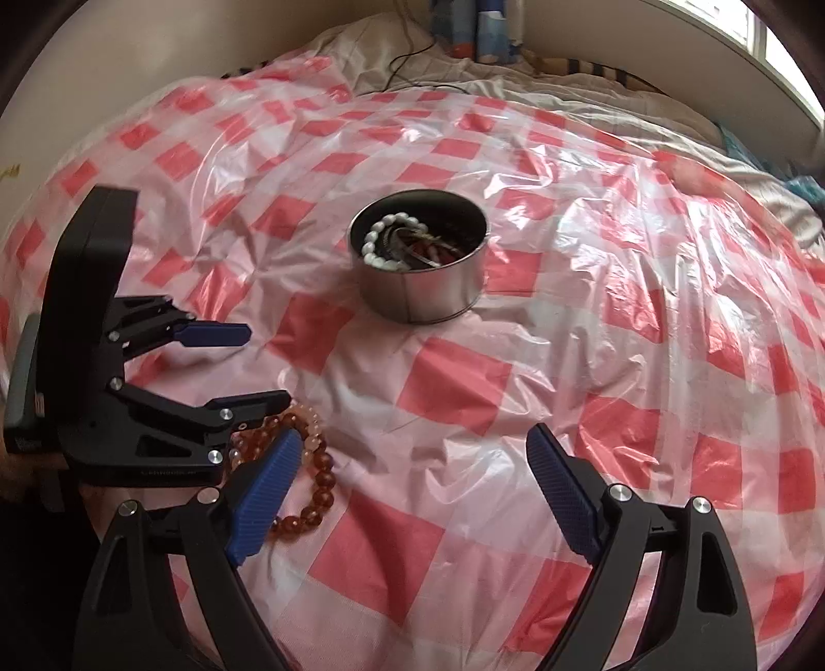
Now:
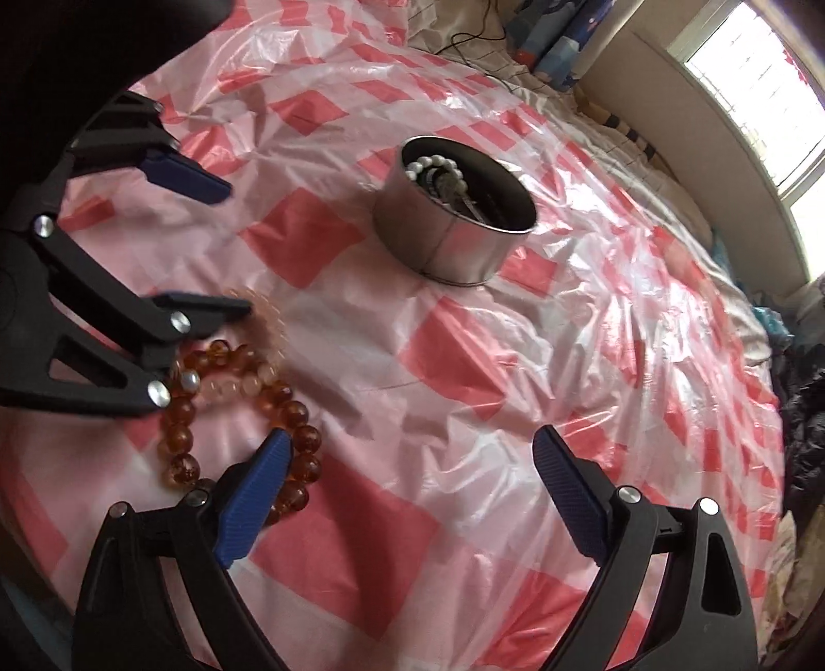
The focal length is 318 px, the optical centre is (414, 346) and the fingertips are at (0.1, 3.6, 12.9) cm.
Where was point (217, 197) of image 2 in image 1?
[237, 339]
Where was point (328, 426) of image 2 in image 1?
[354, 469]
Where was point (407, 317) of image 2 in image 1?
[398, 369]
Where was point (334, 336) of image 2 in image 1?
[346, 402]
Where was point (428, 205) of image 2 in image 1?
[381, 274]
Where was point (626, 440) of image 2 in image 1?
[658, 403]
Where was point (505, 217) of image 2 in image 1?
[472, 236]
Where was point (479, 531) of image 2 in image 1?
[487, 531]
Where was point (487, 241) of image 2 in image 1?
[449, 275]
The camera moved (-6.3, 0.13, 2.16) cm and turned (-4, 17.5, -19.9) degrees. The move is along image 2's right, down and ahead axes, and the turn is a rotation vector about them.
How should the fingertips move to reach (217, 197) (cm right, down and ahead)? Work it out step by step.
Same point in image 1: (237, 339)
Lens distortion: too large to triangulate
Depth by eye ≈ 13.3 cm
Right of the camera ≈ -10.6 cm
Down from the camera ≈ -8.0 cm
Offset = (right, down, depth) − fingertips = (-10.6, -8.0, 13.3) − (0.1, 3.6, 12.9) = (-10.7, -11.6, 0.4) cm
Is that point where the fingertips would close? no
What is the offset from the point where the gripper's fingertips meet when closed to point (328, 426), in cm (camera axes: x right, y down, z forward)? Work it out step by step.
Same point in image 1: (354, 469)
Lens distortion: small
With the camera's turn undone = (354, 469) rotated by (4, -17.5, 19.9) degrees = (207, 410)
Shift in x = 207 − 328 = -121 px
Pixels from centre = 207 − 414 = -207 px
Depth = (focal length × move right − pixels from centre × move ahead) ÷ shift = (318 × (-6.3) − (-207) × 2.16) ÷ (-121) = (-2003.4 − (-447.12)) ÷ (-121) = -1556.28 ÷ (-121) = 12.9 cm
Right of the camera ≈ -3.6 cm
Down from the camera ≈ 3.4 cm
Offset = (right, down, depth) − fingertips = (-3.6, 3.4, 12.9) − (0.1, 3.6, 12.9) = (-3.7, -0.2, 0.0) cm
Is that point where the fingertips would close? maybe
